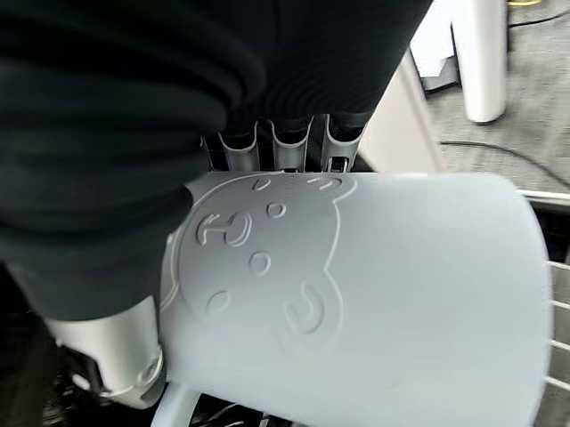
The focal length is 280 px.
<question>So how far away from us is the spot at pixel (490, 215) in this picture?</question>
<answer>Approx. 7.4cm.</answer>
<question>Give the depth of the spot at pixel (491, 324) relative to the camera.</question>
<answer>Approx. 6.7cm.</answer>
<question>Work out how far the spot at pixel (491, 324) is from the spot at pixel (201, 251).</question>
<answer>Approx. 8.0cm.</answer>
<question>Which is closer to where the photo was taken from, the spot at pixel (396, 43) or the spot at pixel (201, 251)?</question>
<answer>The spot at pixel (396, 43).</answer>
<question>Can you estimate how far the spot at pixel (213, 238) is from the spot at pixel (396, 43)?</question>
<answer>Approx. 7.3cm.</answer>
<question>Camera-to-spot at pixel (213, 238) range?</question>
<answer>Approx. 9.3cm.</answer>
